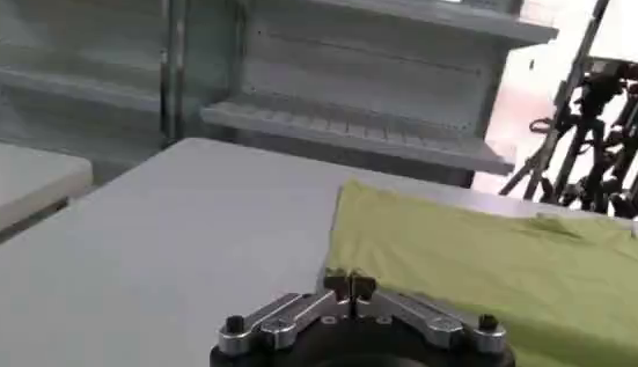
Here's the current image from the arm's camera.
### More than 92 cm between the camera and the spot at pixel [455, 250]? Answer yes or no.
No

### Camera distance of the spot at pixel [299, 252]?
It's 35.9 cm away.

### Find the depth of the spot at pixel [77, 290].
About 27.0 cm.

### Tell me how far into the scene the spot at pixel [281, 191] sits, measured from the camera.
Approximately 48.5 cm.

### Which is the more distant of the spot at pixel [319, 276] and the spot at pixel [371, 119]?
The spot at pixel [371, 119] is further.

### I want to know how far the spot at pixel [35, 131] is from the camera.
I'd estimate 149.5 cm.

